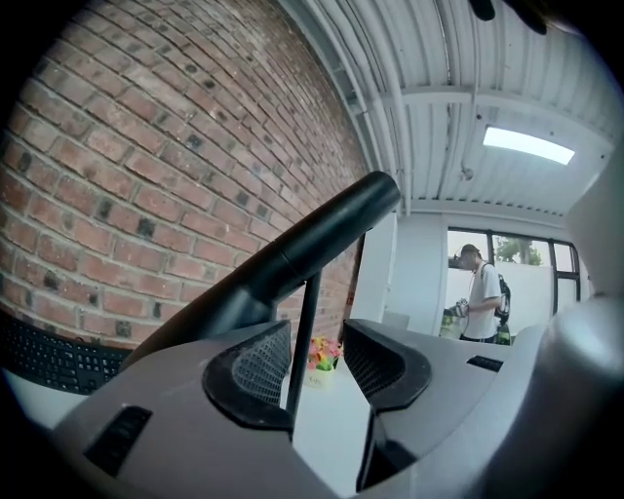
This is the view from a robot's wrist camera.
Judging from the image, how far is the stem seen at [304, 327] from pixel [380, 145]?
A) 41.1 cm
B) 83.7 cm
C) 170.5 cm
C
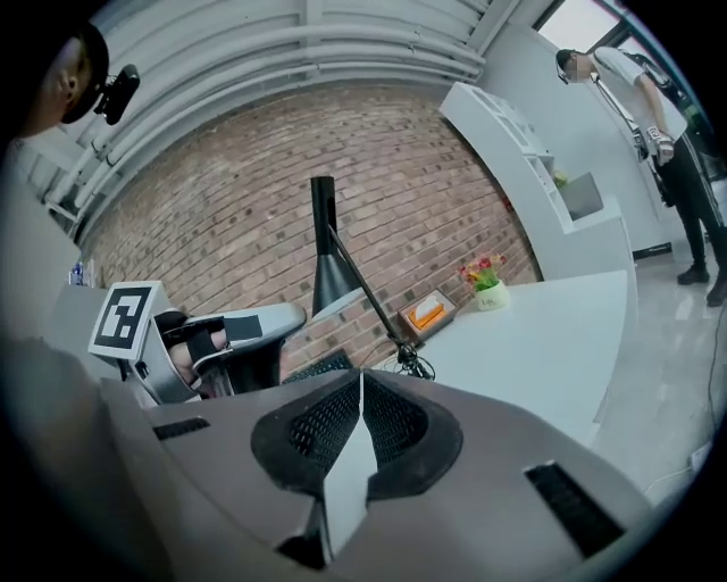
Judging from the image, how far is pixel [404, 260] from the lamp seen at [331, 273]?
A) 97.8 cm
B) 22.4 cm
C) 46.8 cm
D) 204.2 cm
C
